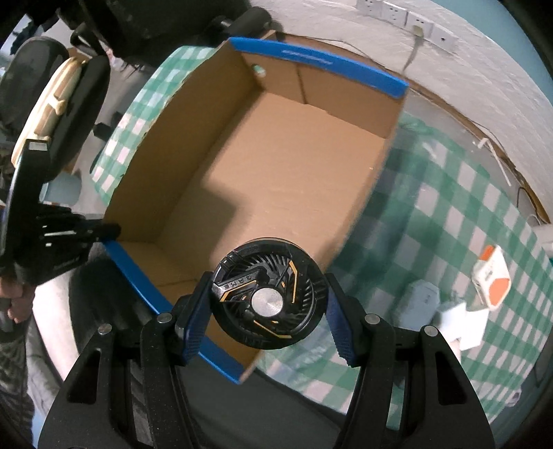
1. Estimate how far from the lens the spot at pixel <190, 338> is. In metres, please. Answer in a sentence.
The spot at pixel <190, 338> lies at roughly 0.070 metres from the camera.
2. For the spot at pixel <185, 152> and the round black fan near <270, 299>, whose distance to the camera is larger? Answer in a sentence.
Measured from the camera, the farther of the spot at pixel <185, 152> and the round black fan near <270, 299> is the spot at pixel <185, 152>.
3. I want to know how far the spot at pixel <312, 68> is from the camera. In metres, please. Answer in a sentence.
In camera coordinates, the spot at pixel <312, 68> has a depth of 0.185 metres.
